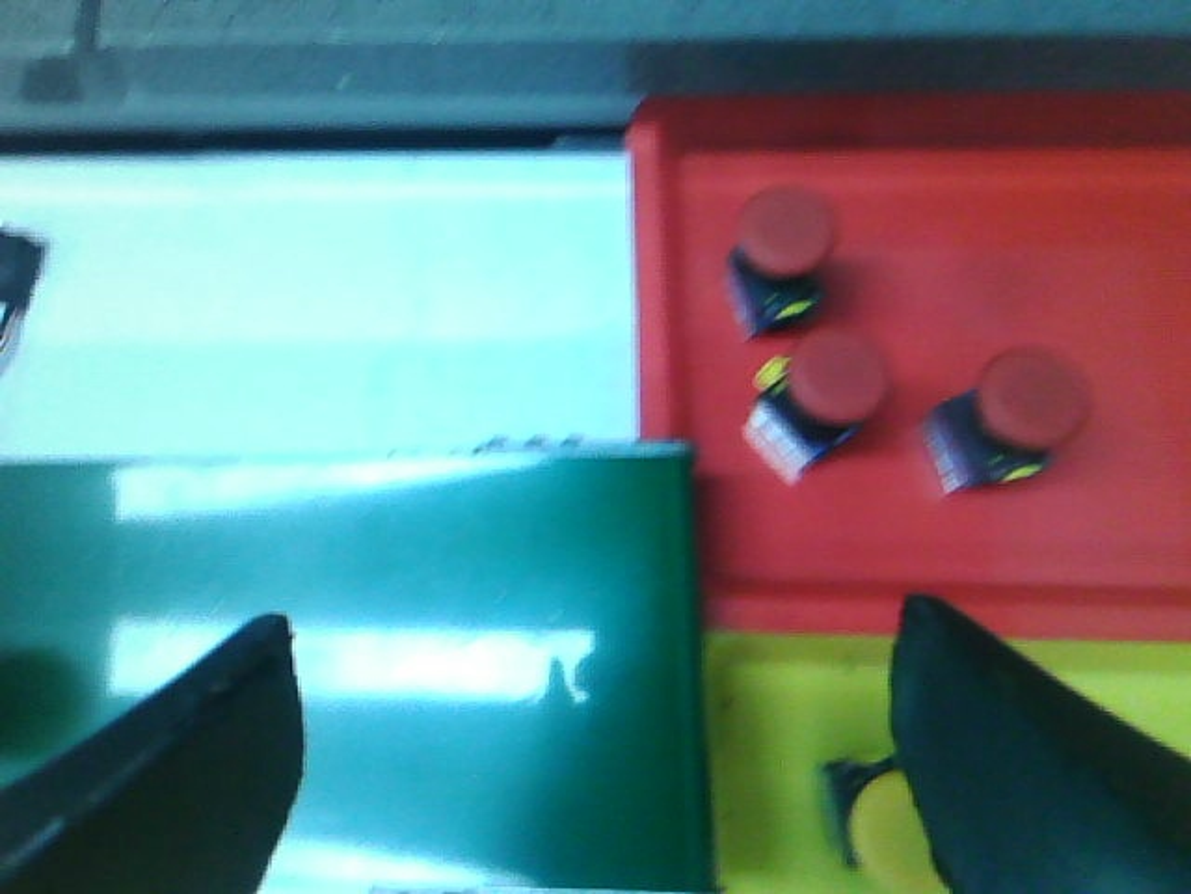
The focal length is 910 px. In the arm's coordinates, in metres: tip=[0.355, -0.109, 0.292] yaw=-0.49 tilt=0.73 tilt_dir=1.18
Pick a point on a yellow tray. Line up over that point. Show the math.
Yellow tray: pixel (780, 727)
Spot straight below the gripper: (661, 735)
Offset right in the picture ≈ 0.045 m
Offset up in the picture ≈ 0.005 m
Picture right, in the arm's axes = (cos(yaw), sin(yaw)) = (cos(-0.49), sin(-0.49)) = (0.882, -0.471)
Picture up, in the arm's axes = (-sin(yaw), cos(yaw)) = (0.471, 0.882)
Move = offset right × picture right + offset up × picture up = 0.045 × (0.882, -0.471) + 0.005 × (0.471, 0.882) = (0.042, -0.017) m
Goal = tip + move = (0.355, -0.109) + (0.042, -0.017) = (0.397, -0.126) m
Distance to move = √(0.042² + (-0.017)²) = 0.045 m
Lined up already (within 0.02 m)? 0.045 ≥ 0.02, so no
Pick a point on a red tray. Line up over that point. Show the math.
Red tray: pixel (1119, 539)
Spot straight below the gripper: (661, 735)
Offset right in the picture ≈ 0.190 m
Offset up in the picture ≈ 0.074 m
Picture right, in the arm's axes = (cos(yaw), sin(yaw)) = (cos(-0.49), sin(-0.49)) = (0.882, -0.471)
Picture up, in the arm's axes = (-sin(yaw), cos(yaw)) = (0.471, 0.882)
Move = offset right × picture right + offset up × picture up = 0.190 × (0.882, -0.471) + 0.074 × (0.471, 0.882) = (0.202, -0.024) m
Goal = tip + move = (0.355, -0.109) + (0.202, -0.024) = (0.557, -0.133) m
Distance to move = √(0.202² + (-0.024)²) = 0.203 m
Lined up already (within 0.02 m)? 0.203 ≥ 0.02, so no
